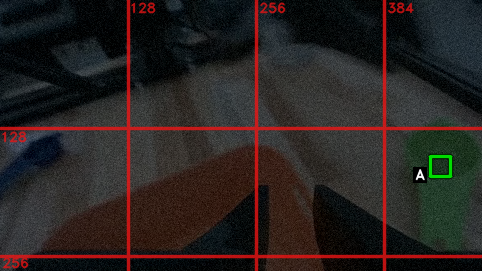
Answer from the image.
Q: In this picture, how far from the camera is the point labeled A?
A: The point labeled A lies at roughly 273 mm from the camera.
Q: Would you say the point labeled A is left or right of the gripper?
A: With respect to the fingers, the point labeled A is located on the right.
